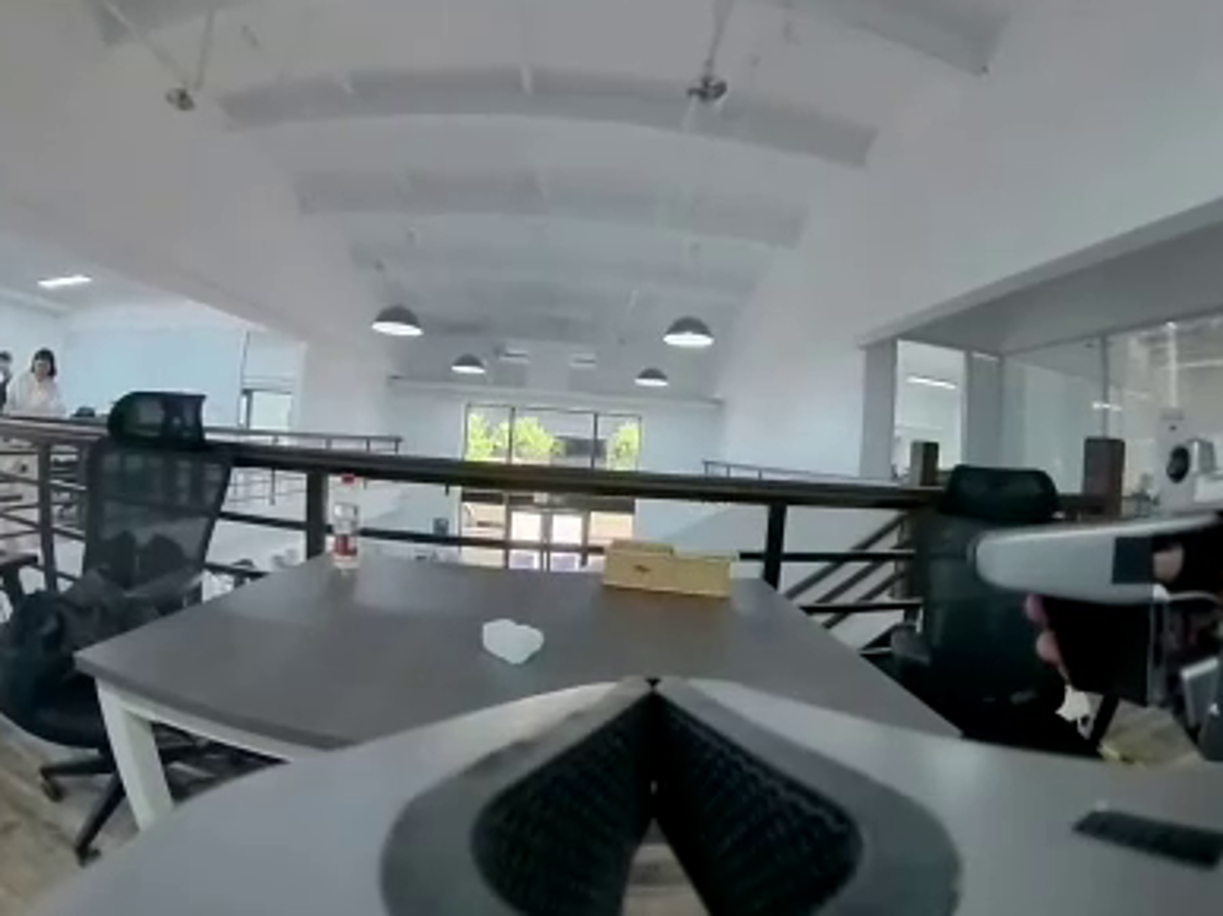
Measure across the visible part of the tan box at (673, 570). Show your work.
Physical size ≈ 30.7 cm
Edge pixels: (606, 562), (731, 578)
Apparent size = √((731 − 606)² + (578 − 562)²) = 126 px
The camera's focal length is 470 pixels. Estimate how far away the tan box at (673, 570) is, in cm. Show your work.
Depth = focal length × physical size / apparent size = 470 × 30.7 / 126 = 114.5 cm
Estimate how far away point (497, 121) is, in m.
3.440
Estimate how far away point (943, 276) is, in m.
2.721
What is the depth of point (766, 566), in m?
1.446
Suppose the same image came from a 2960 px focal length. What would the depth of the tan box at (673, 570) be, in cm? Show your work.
Depth = focal length × physical size / apparent size = 2960 × 30.7 / 126 = 721.2 cm
